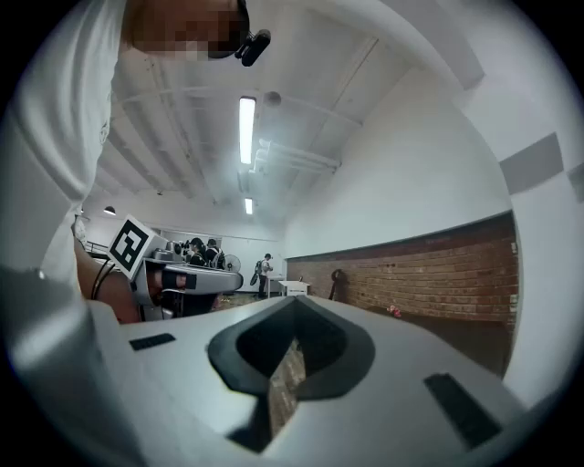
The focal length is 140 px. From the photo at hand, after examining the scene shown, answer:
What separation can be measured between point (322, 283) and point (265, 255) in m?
2.82

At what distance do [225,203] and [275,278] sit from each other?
11.187ft

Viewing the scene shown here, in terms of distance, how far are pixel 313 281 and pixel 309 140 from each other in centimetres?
277.2

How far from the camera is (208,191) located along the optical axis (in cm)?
385.1

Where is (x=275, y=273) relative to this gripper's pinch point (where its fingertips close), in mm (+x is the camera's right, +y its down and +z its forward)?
(-804, 1596, 4889)

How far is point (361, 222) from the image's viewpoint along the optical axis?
60.32 inches

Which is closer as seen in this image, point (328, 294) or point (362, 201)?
point (362, 201)

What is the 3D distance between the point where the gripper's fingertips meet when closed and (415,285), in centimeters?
139.8

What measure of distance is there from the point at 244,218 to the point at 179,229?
2.57 m

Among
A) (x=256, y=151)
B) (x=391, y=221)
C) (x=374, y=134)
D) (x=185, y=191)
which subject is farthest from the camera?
(x=185, y=191)

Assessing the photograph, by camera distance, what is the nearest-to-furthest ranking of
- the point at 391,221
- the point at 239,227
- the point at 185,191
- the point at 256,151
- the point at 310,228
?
1. the point at 391,221
2. the point at 256,151
3. the point at 310,228
4. the point at 185,191
5. the point at 239,227

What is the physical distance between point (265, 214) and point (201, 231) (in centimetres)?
259.3

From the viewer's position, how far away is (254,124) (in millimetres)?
1449

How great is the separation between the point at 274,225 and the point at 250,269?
1.92 meters

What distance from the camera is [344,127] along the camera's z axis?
1.67m

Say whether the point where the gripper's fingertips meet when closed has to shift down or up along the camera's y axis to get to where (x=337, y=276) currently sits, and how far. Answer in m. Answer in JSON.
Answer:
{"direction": "down", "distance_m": 0.637}

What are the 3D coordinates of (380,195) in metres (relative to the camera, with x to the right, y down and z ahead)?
(0.868, -0.351, 1.288)

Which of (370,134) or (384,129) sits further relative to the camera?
(370,134)

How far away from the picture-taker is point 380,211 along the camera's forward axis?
128.2 centimetres

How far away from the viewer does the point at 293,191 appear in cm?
357.6

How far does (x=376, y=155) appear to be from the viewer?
52.56 inches

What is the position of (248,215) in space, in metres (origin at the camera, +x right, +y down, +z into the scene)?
(-1.895, -0.538, 5.241)

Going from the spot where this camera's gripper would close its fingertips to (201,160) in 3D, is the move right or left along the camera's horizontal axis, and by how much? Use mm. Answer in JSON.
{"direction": "left", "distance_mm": 2223}

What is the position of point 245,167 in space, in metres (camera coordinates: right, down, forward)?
(-0.932, -1.118, 2.273)

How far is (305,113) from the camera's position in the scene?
161.5cm

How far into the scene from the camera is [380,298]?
1.27m
